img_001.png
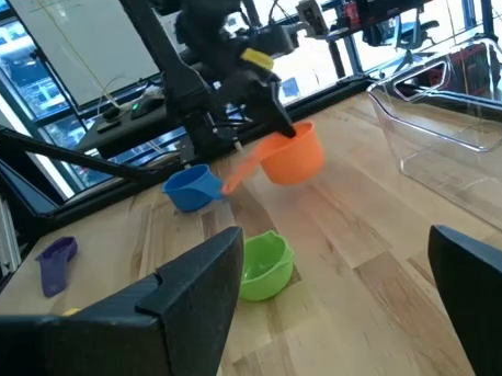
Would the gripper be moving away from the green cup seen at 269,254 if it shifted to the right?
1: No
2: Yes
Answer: 2
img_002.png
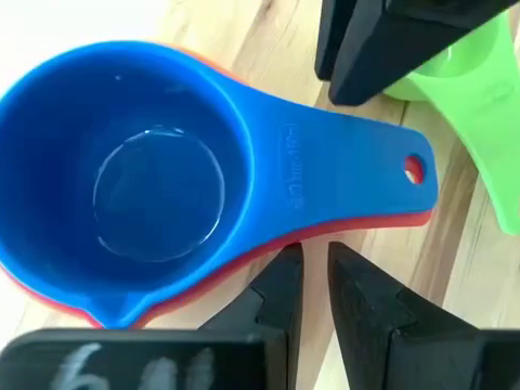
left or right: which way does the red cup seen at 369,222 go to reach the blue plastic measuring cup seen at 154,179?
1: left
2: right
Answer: 1
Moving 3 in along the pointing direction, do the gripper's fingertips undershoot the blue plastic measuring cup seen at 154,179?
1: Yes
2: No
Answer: 2
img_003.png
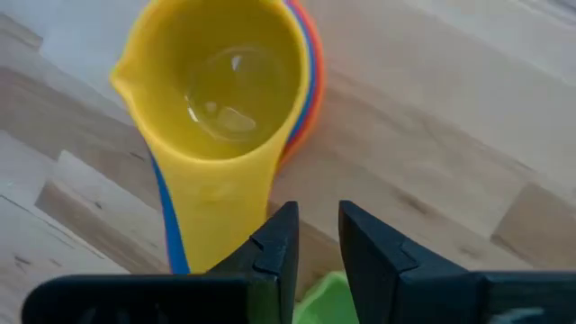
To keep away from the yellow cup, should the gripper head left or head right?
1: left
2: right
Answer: 2
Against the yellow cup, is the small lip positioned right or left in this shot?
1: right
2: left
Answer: 2
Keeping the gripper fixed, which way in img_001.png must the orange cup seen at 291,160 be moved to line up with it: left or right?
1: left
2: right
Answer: 2
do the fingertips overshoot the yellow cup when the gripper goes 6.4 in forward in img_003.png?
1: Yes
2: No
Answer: 1
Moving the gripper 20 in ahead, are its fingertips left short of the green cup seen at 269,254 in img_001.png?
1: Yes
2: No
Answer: 2
